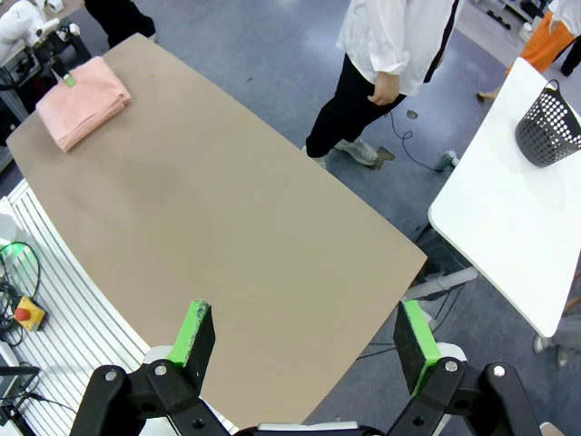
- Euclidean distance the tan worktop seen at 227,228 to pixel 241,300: 16.9 centimeters
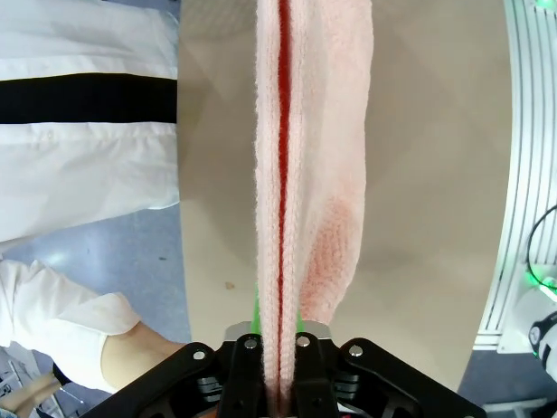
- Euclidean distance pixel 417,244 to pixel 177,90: 51.5 centimeters
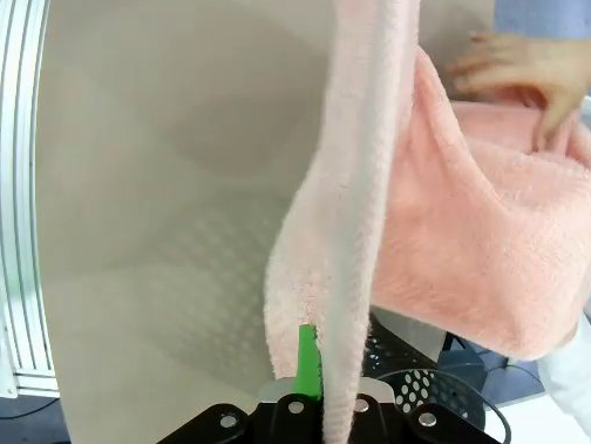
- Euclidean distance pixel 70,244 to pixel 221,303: 20.9 centimeters
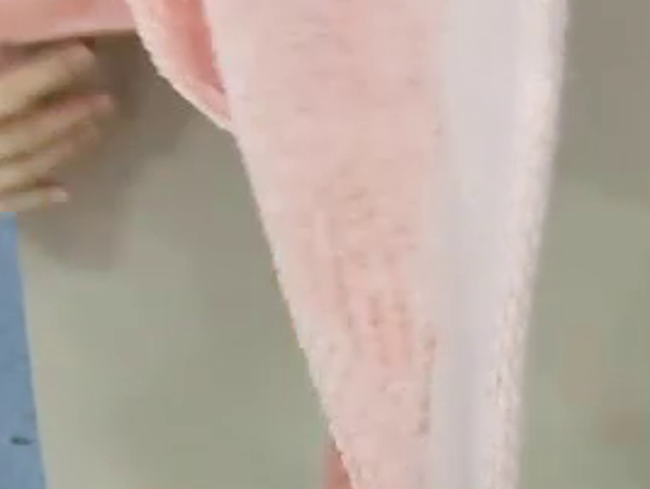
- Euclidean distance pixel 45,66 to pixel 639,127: 33.4 centimeters
